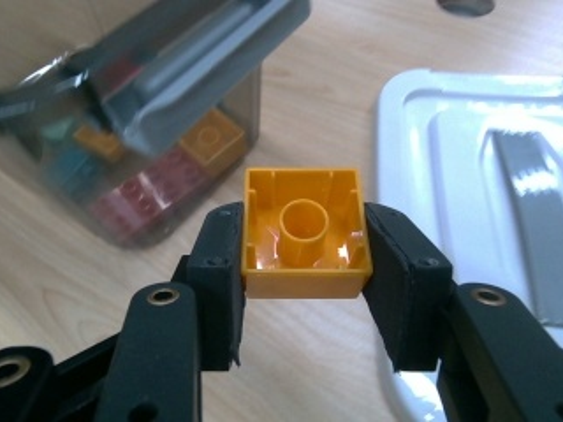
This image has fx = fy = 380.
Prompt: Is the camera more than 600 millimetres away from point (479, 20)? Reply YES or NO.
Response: NO.

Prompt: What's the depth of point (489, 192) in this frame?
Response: 225 millimetres.

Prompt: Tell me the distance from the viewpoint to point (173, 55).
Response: 129 millimetres.

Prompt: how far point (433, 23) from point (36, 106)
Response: 325 millimetres.

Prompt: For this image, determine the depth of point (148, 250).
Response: 219 millimetres.

